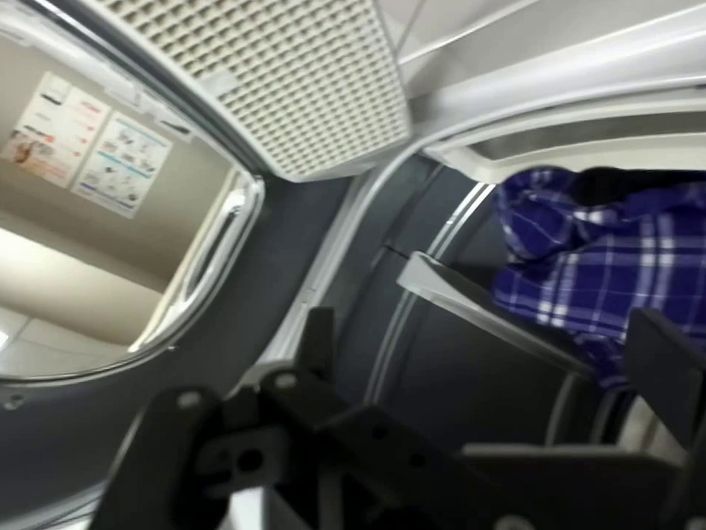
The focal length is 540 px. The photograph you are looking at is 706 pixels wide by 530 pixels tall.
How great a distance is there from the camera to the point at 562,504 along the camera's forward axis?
0.272 feet

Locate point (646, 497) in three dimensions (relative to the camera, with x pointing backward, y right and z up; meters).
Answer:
(-0.084, 0.047, -0.037)

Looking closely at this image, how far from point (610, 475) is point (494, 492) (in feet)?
0.09

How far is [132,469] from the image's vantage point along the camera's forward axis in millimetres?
90

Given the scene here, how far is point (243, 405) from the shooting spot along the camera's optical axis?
4.54 inches

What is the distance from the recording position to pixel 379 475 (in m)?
0.08

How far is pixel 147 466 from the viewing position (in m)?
0.09

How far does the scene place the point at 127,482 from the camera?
0.287 feet

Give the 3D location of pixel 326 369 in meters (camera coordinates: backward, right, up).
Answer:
(-0.129, -0.006, -0.025)

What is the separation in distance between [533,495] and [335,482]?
0.112 ft

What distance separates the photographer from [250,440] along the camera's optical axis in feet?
0.37

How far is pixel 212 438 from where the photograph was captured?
109mm

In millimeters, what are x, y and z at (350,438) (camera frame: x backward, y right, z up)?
(-90, 0, -29)

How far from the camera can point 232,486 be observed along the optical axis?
113 mm
